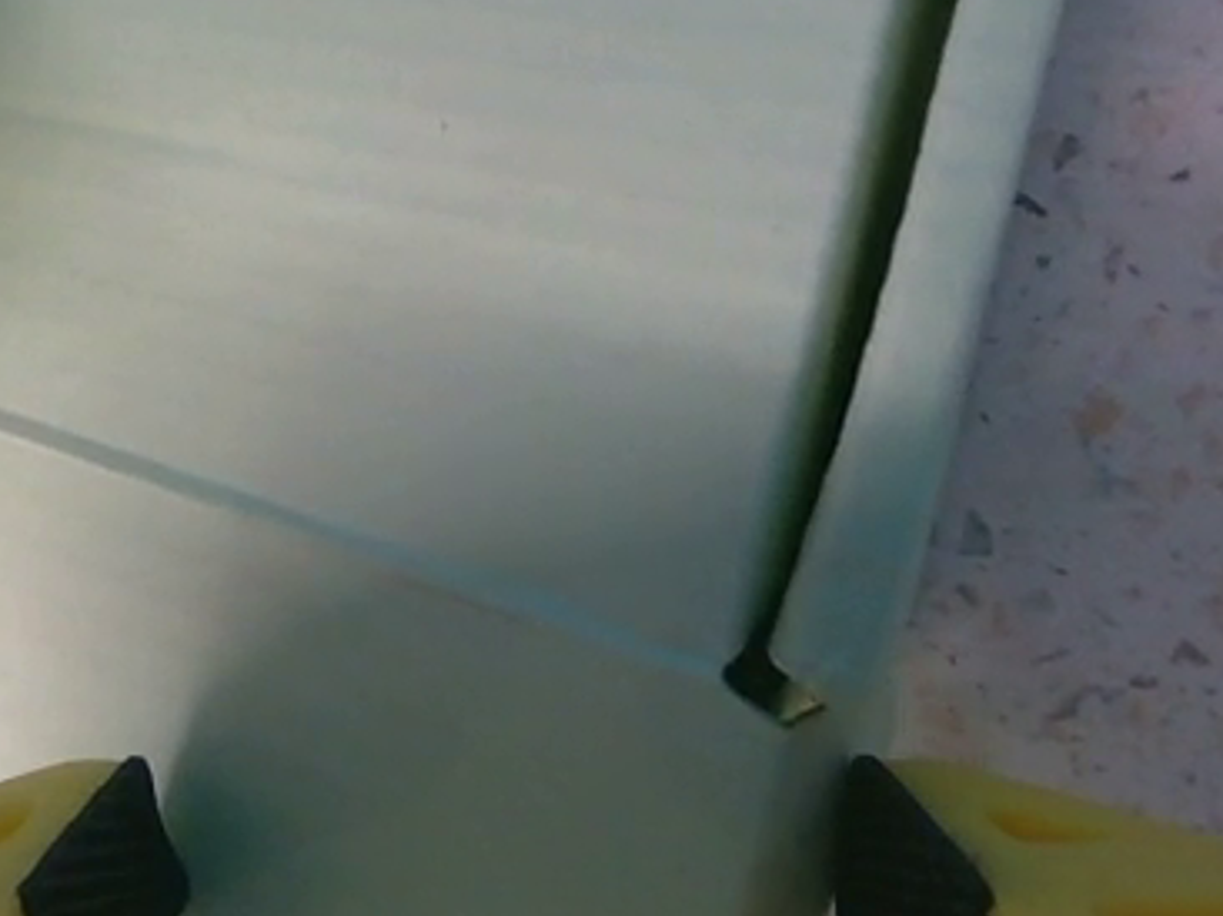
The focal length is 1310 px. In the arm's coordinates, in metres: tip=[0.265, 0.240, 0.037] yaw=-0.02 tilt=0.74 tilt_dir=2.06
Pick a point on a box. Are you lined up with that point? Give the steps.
Box: pixel (335, 342)
Going straight down, the gripper lands at: (499, 827)
Gap right in the picture ~ -0.010 m
Gap up in the picture ~ 0.035 m
Picture right, in the arm's axes = (cos(yaw), sin(yaw)) = (cos(-0.02), sin(-0.02)) = (1.000, -0.020)
Picture up, in the arm's axes = (-sin(yaw), cos(yaw)) = (0.020, 1.000)
Move = gap right * picture right + gap up * picture up = -0.010 * (1.000, -0.020) + 0.035 * (0.020, 1.000) = (-0.009, 0.035) m
Goal = tip + move = (0.265, 0.240) + (-0.009, 0.035) = (0.256, 0.275) m
Distance to move = sqrt((-0.009)**2 + 0.035**2) = 0.036 m
Lined up (within 0.02 m)? 0.036 >= 0.02, so no
